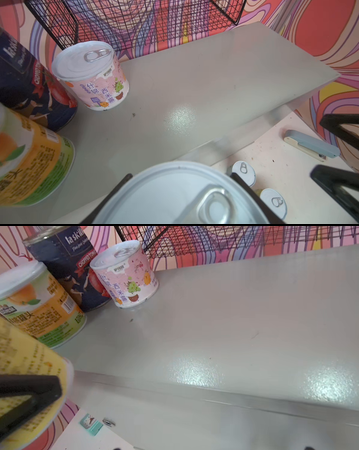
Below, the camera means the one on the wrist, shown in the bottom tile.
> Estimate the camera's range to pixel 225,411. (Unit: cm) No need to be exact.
About 18 centimetres
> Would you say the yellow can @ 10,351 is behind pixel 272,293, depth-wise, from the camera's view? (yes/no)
No
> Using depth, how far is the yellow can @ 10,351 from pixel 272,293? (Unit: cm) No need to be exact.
About 23 centimetres
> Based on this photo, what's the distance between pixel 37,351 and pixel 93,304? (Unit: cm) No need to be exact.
About 20 centimetres
